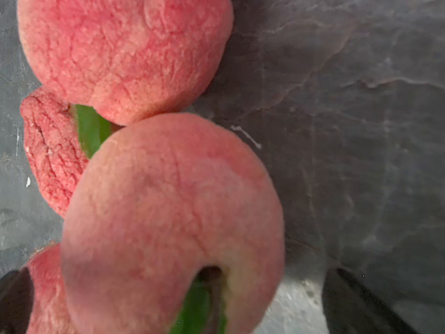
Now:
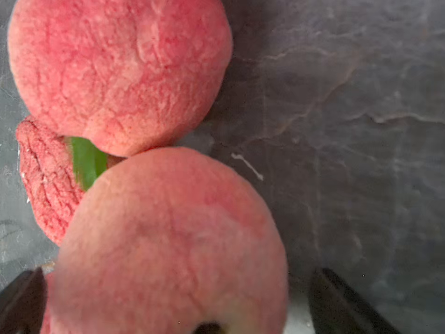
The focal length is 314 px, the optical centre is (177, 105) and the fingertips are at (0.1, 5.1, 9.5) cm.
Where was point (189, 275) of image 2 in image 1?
[194, 219]
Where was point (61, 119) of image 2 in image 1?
[70, 85]
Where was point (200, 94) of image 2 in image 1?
[202, 62]
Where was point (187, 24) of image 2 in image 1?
out of view
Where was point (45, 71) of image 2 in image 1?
[55, 36]
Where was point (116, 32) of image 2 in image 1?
out of view
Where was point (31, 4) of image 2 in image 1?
out of view
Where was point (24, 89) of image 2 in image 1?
[34, 56]
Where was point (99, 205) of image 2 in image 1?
[107, 161]
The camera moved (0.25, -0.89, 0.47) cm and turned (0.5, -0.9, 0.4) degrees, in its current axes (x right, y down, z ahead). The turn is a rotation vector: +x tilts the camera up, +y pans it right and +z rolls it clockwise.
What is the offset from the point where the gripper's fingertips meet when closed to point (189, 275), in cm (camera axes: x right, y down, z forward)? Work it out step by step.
In image 1: (194, 219)
Lens distortion: small
Without the rotation = (194, 219) rotated by (-0.5, 0.9, -0.4) degrees = (200, 222)
Parallax in y = 222 - 275 = -53 px
Pixels from centre = 222 - 105 = 117 px
Depth = (focal length · move down - pixels from centre · move ahead) / parallax = (314 · (-0.89) - 117 · 0.47) / (-53) = (-279.46 - 54.99) / (-53) = -334.45 / (-53) = 6.3 cm
Right of the camera ≈ 0.2 cm
Down from the camera ≈ 3.2 cm
From the fingertips = (right, down, depth) - fingertips = (0.2, 3.2, 6.3) - (0.1, 5.1, 9.5) = (0.1, -1.9, -3.2) cm
Between the fingers? no
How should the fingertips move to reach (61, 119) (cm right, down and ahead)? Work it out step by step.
In image 1: (70, 85)
Lens distortion: small
Without the rotation = (70, 85) rotated by (-0.5, 0.9, -0.4) degrees = (75, 89)
Parallax in y = 89 - 119 = -30 px
Pixels from centre = 89 - 105 = -16 px
Depth = (focal length · move down - pixels from centre · move ahead) / parallax = (314 · (-0.89) - (-16) · 0.47) / (-30) = (-279.46 - (-7.52)) / (-30) = -271.94 / (-30) = 9.1 cm
Right of the camera = (x - centre x) · depth / focal length = (61 - 177) · 9.1 / 314 = -3.4 cm
Down from the camera = (y - centre y) · depth / focal length = (119 - 105) · 9.1 / 314 = 0.4 cm
From the fingertips = (right, down, depth) - fingertips = (-3.4, 0.4, 9.1) - (0.1, 5.1, 9.5) = (-3.5, -4.7, -0.4) cm
Between the fingers? no
